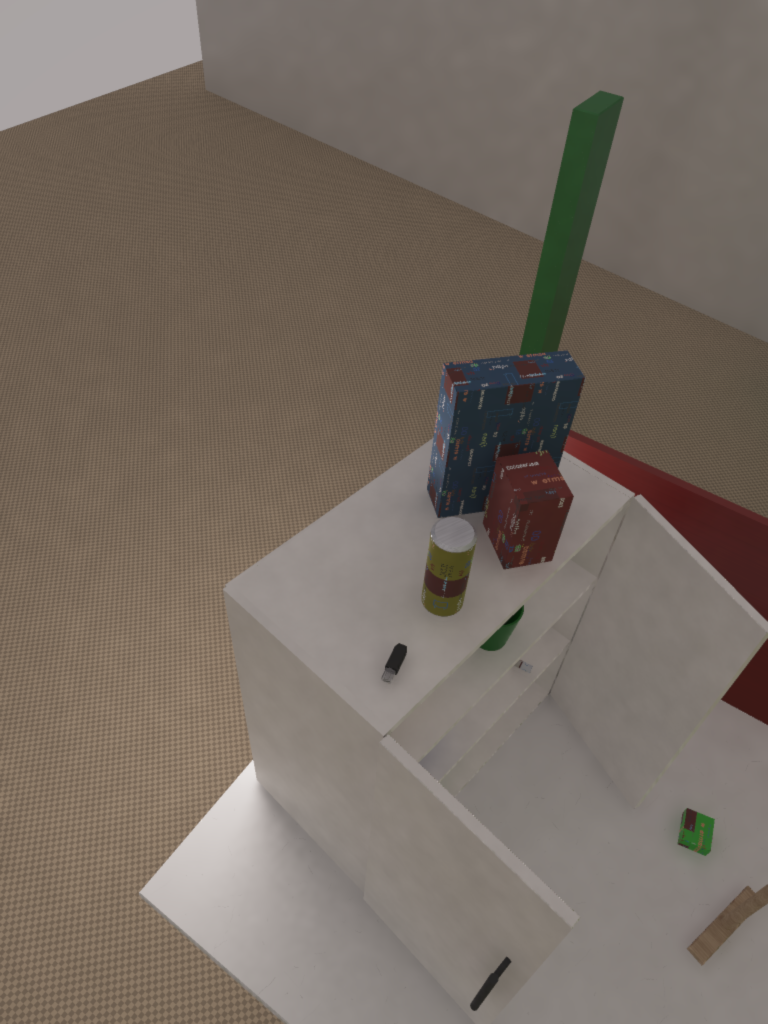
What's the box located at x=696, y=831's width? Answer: about 5.5 centimetres
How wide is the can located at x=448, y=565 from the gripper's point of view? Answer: about 5.1 centimetres
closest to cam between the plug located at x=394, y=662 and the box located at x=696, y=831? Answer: the plug
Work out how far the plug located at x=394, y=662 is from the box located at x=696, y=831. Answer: about 79.8 centimetres
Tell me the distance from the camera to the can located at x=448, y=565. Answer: about 86.6 centimetres
